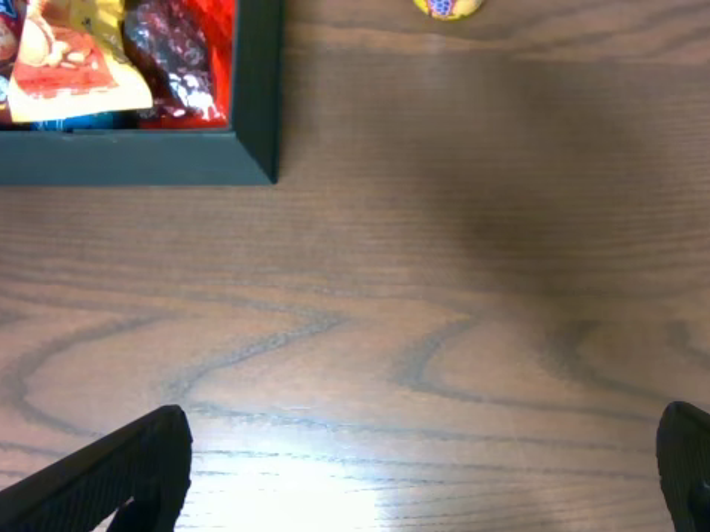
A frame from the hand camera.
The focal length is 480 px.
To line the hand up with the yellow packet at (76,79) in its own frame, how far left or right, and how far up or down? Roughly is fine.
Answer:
It's 17 centimeters to the left and 6 centimeters up in the gripper's frame.
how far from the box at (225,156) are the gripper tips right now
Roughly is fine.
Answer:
About 22 centimeters straight-line.
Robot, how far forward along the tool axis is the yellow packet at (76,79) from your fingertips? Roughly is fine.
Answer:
The yellow packet at (76,79): 18 centimeters.
